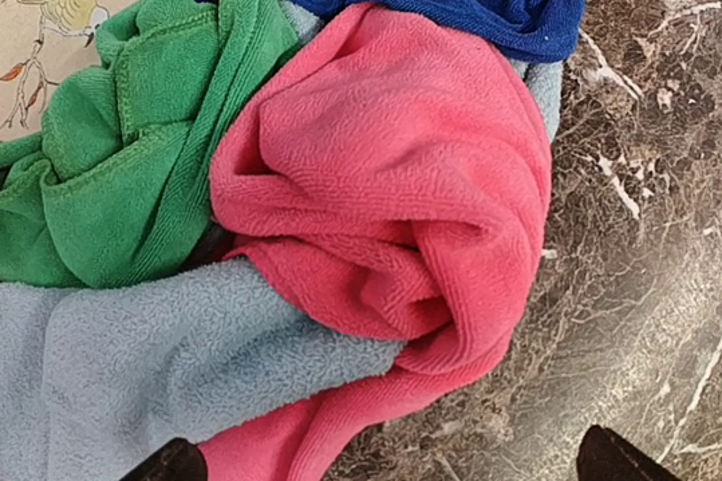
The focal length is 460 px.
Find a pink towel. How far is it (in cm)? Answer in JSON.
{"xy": [383, 174], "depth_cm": 12.7}
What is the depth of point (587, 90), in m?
0.233
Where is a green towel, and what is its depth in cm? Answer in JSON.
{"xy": [94, 201], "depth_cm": 16.0}
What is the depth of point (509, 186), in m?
0.146
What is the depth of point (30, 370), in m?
0.182
